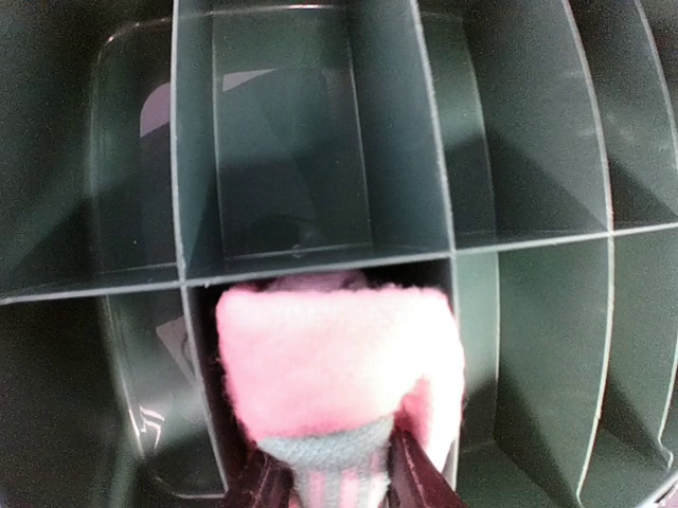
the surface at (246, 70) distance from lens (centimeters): 13.3
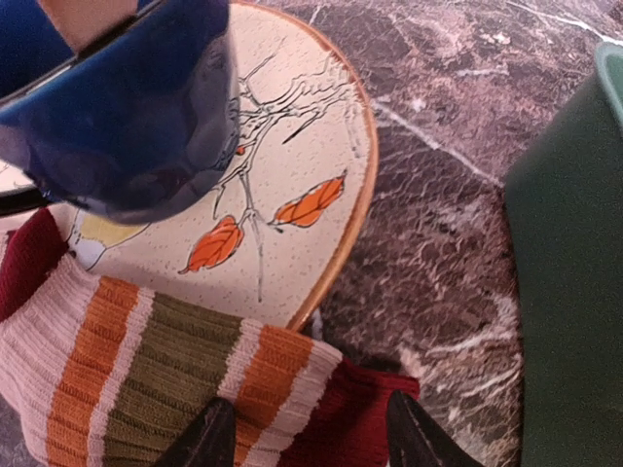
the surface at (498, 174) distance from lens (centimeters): 14.6
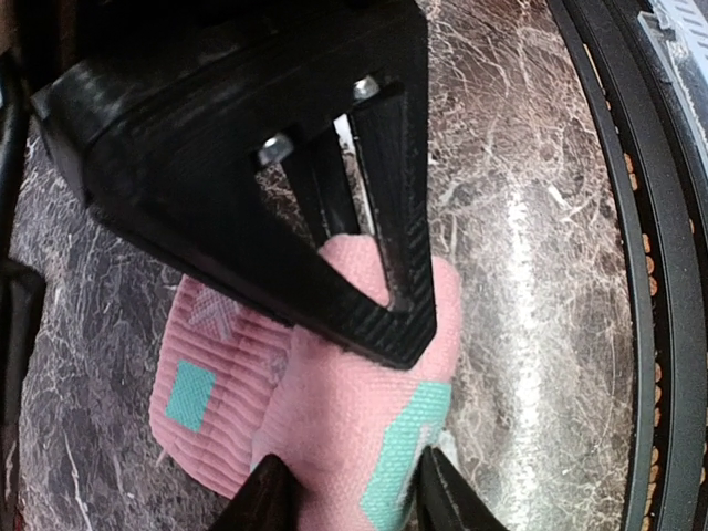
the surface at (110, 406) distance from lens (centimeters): 13.7
